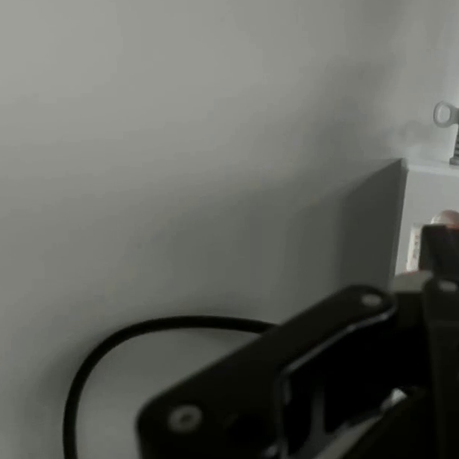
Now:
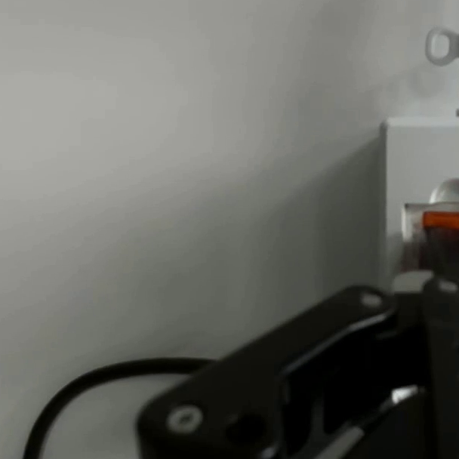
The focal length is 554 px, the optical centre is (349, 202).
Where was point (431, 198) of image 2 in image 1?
[431, 221]
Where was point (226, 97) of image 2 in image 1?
[275, 123]
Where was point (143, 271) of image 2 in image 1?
[191, 248]
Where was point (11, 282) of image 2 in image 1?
[73, 249]
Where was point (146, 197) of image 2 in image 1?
[200, 192]
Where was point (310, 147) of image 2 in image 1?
[336, 168]
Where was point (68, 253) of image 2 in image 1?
[127, 229]
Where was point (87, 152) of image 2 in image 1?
[153, 152]
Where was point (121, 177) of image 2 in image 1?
[180, 175]
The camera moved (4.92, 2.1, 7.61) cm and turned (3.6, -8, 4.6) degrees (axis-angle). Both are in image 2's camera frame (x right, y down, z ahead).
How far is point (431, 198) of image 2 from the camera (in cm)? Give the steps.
Match in image 1: (431, 221)
Lens distortion: small
Corrected for the turn = (431, 221) rotated by (-3.6, 8, -4.6) degrees = (515, 247)
Disparity in x = 515 - 431 = 84 px
Pixels from centre = 515 - 349 = 166 px
Depth = (focal length * move right - pixels from centre * move ahead) / disparity = (554 * 4.92 - 166 * 7.61) / 84 = (2725.68 - 1263.26) / 84 = 1462.42 / 84 = 17.4 cm
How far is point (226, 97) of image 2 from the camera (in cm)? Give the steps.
Match in image 1: (275, 123)
Lens distortion: small
Corrected for the turn = (275, 123) rotated by (-3.6, 8, -4.6) degrees = (348, 162)
Disparity in x = 348 - 226 = 122 px
Pixels from centre = 348 - 349 = -1 px
Depth = (focal length * move right - pixels from centre * move ahead) / disparity = (554 * 4.92 - (-1) * 7.61) / 122 = (2725.68 - (-7.61)) / 122 = 2733.29 / 122 = 22.4 cm
